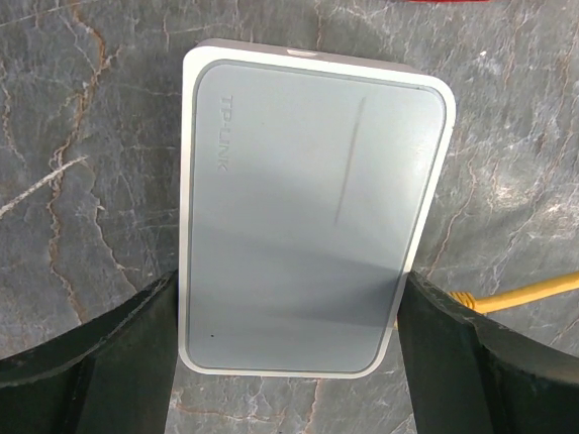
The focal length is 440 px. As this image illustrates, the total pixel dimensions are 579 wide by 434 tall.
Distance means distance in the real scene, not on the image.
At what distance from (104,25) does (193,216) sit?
0.178 ft

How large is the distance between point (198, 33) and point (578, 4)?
118 millimetres

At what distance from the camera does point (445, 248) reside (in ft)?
0.561

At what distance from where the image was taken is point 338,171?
0.117 m

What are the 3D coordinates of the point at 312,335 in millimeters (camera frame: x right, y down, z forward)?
(8, 39, 141)

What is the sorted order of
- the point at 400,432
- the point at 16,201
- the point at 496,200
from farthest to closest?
the point at 400,432 → the point at 496,200 → the point at 16,201

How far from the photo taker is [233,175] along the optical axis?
0.377ft

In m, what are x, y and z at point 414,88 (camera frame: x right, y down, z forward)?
(0.031, -0.032, 0.109)

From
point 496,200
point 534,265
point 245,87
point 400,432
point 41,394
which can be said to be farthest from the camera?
point 400,432

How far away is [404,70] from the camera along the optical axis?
11.1 cm

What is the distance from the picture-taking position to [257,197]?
118 mm

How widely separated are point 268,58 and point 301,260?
0.057 meters

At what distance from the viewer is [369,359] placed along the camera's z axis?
0.148 m

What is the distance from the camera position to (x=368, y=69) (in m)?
0.106

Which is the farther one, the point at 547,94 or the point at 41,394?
the point at 547,94

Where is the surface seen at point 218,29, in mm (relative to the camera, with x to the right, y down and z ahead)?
(-19, -51, 120)

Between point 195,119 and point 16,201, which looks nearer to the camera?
point 195,119

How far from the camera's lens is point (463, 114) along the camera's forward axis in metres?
0.146

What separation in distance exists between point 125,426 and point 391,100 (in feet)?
0.320

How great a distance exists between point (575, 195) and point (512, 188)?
31 mm

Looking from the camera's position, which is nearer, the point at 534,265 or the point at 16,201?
the point at 16,201

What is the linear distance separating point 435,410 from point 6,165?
134mm

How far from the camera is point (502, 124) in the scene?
0.494 ft
